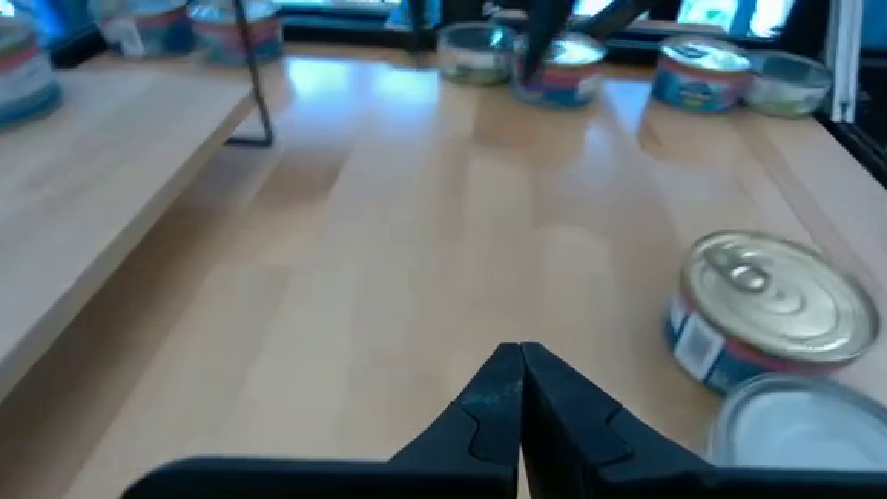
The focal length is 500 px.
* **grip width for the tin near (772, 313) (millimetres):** 91
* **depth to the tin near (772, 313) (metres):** 0.223
